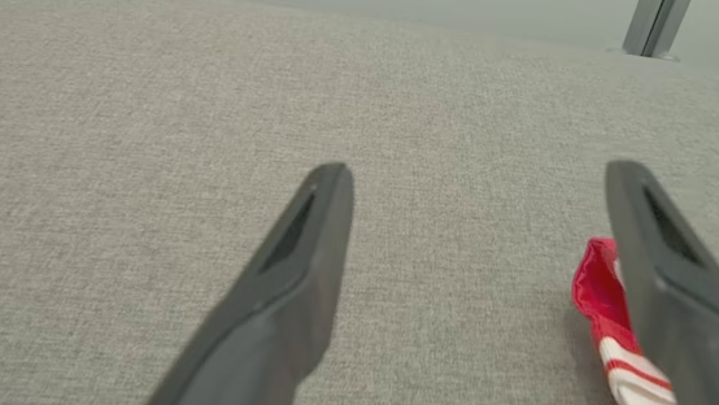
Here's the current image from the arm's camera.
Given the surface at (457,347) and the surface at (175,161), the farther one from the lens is the surface at (175,161).
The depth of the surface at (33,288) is 0.246 m.
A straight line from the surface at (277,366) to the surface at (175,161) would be 0.233 m long.
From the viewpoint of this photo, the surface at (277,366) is 0.078 m away.
